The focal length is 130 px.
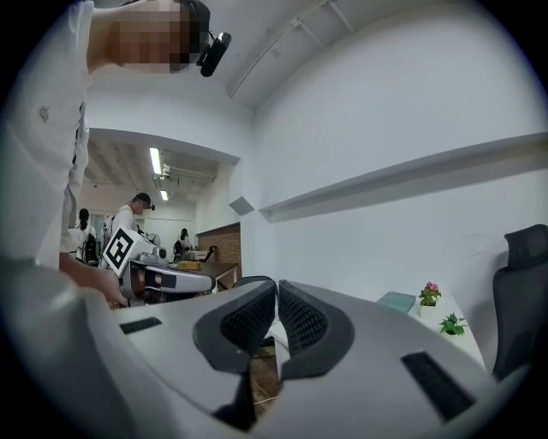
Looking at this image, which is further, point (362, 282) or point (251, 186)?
point (251, 186)

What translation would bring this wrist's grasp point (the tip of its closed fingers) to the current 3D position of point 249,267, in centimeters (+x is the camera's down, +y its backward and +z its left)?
(49.3, -127.4, 29.1)

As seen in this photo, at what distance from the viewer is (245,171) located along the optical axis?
1363 mm

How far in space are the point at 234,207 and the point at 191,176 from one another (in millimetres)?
2333

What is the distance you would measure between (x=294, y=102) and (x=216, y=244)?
3212 millimetres

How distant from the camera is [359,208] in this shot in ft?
2.46

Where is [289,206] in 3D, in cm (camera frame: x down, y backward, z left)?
(-12.1, -121.6, -12.8)

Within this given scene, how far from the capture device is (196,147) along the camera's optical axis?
44.59 inches

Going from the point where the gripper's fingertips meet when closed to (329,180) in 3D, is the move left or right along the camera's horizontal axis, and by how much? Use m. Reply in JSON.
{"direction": "right", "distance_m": 0.338}

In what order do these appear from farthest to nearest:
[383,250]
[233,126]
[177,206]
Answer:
[177,206] > [233,126] > [383,250]

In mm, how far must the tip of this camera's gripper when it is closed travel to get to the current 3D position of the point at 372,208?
840

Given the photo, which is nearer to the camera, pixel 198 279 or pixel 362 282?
pixel 198 279

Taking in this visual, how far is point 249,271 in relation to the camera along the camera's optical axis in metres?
1.38

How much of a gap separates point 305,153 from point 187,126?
1254 mm

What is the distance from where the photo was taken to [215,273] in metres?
1.38

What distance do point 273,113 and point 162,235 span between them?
581.7cm

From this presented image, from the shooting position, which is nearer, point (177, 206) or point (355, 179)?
point (355, 179)

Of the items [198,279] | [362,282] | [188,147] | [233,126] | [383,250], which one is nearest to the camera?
[198,279]

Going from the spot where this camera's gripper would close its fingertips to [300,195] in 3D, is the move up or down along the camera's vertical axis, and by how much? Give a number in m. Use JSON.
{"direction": "up", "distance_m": 0.229}

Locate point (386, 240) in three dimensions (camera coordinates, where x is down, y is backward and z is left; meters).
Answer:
(0.125, -0.614, -0.639)

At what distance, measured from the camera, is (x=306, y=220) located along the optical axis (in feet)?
3.51

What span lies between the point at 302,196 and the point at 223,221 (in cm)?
186.5

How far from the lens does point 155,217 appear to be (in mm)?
4173

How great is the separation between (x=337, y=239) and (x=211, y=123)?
5.771 feet

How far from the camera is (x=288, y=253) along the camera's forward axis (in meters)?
1.20

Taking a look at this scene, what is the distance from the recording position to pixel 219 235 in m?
2.88

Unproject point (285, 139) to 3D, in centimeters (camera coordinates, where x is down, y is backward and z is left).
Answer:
(-74.2, -109.7, -8.6)
